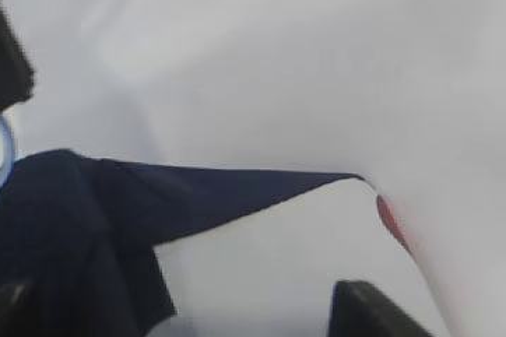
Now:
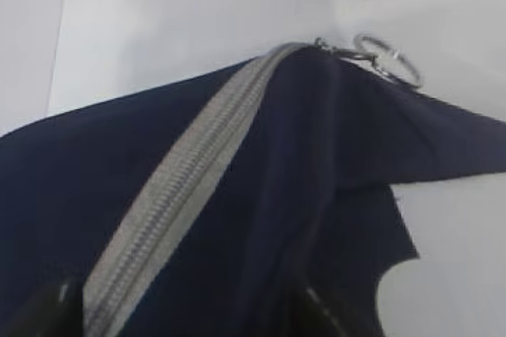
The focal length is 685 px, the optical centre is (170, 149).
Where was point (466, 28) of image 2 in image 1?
[280, 50]
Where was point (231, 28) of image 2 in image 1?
[88, 81]
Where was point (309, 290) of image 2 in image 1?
on the gripper
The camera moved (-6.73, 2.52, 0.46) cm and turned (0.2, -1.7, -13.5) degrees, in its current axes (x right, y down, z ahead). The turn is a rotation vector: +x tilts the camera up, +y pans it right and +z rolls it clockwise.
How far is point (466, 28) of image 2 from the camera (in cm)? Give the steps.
Match in image 1: (280, 50)
Lens distortion: small
Corrected for the turn = (280, 50) rotated by (-0.2, 1.7, 13.5) degrees = (321, 83)
Disparity in x = 321 - 466 = -145 px
Pixels from centre = 321 - 170 = 151 px
Depth = (focal length * move right - pixels from centre * move ahead) / disparity = (685 * (-6.73) - 151 * 0.46) / (-145) = (-4610.05 - 69.46) / (-145) = -4679.51 / (-145) = 32.3 cm
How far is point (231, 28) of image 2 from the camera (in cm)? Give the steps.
Match in image 1: (88, 81)
Lens distortion: small
Corrected for the turn = (88, 81) rotated by (-0.2, 1.7, 13.5) degrees = (126, 69)
Disparity in x = 126 - 231 = -105 px
Pixels from centre = 126 - 170 = -44 px
Depth = (focal length * move right - pixels from centre * move ahead) / disparity = (685 * (-6.73) - (-44) * 0.46) / (-105) = (-4610.05 - (-20.24)) / (-105) = -4589.81 / (-105) = 43.7 cm
